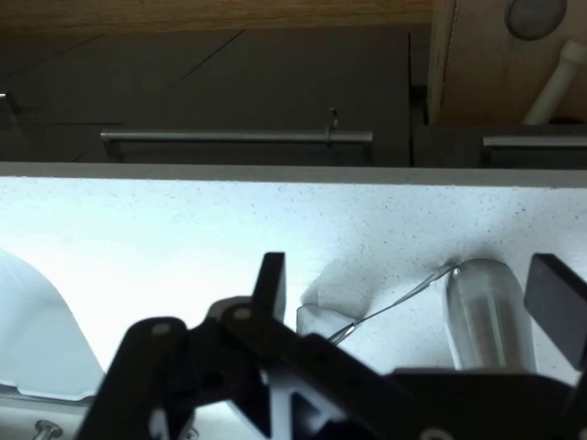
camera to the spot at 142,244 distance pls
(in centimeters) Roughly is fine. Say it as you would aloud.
fifty-five centimetres
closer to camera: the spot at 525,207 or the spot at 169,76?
the spot at 525,207
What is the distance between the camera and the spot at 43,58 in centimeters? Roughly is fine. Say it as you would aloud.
one hundred nine centimetres
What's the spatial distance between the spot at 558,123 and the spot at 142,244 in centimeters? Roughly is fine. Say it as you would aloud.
sixty-two centimetres
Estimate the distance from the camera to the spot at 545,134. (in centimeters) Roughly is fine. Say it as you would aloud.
forty-eight centimetres
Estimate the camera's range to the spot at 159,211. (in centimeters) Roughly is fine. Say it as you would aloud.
fifty-two centimetres
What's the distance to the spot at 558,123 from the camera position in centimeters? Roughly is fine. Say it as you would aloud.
sixty-six centimetres
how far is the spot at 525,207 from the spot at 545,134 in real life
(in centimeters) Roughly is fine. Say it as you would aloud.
eleven centimetres
